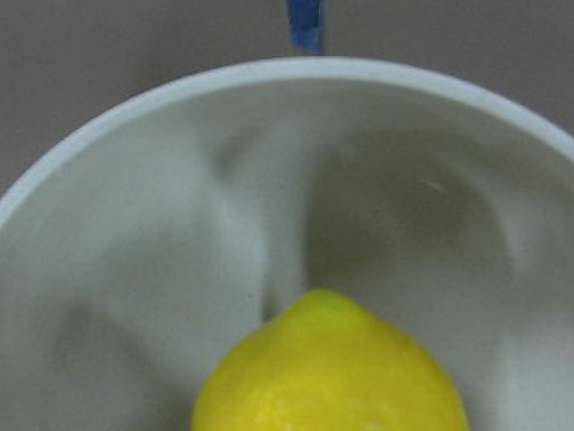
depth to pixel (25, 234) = 158 millimetres
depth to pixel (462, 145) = 193 millimetres
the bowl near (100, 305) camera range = 183 millimetres
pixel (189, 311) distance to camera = 196 millimetres
